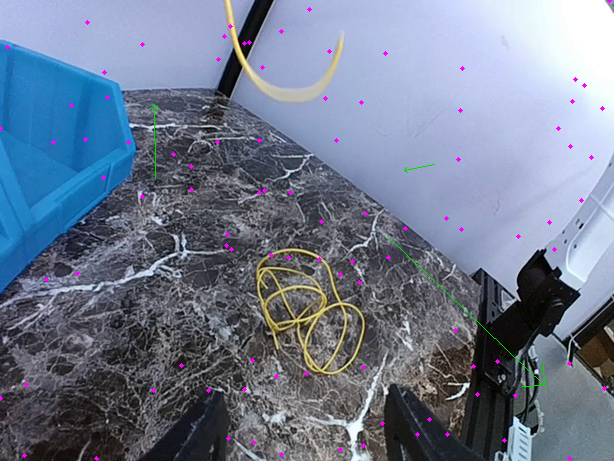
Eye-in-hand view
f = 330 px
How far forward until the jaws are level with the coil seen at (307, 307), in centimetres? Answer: Approximately 19.8 centimeters.
